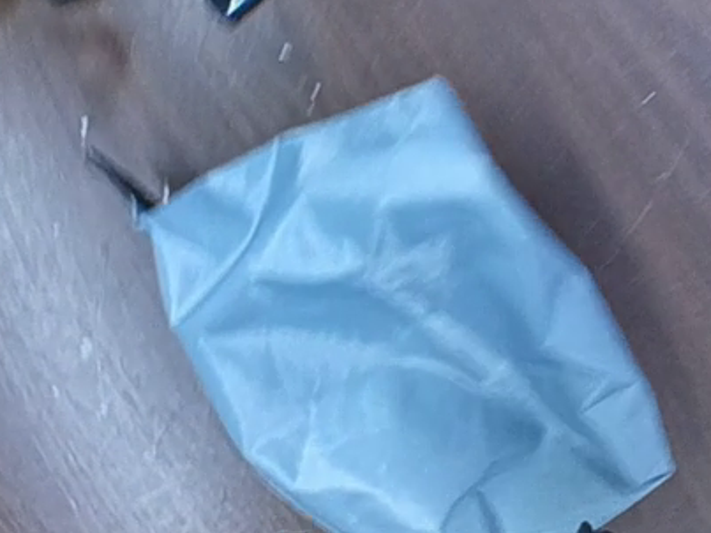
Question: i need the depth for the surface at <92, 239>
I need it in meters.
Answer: 0.227 meters.

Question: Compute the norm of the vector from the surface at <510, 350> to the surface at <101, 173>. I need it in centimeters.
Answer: 17.3 centimeters.

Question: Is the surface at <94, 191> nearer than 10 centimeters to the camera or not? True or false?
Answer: False.

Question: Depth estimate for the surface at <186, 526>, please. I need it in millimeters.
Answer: 220 millimeters.

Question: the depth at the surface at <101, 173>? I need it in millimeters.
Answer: 229 millimeters.

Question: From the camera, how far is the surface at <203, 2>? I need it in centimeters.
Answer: 23.7 centimeters.

